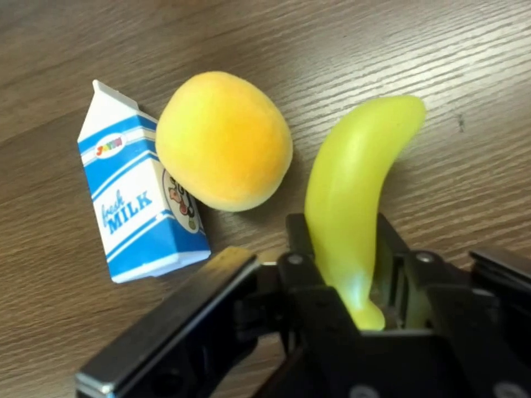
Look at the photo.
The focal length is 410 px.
1. will need to grip the round yellow-orange fruit at <224, 140>, how wide is it
Answer in cm.
6.5 centimetres
2. What is the Euclidean distance between the yellow banana at <349, 171> and the round yellow-orange fruit at <224, 140>, in cm?
5.5 centimetres
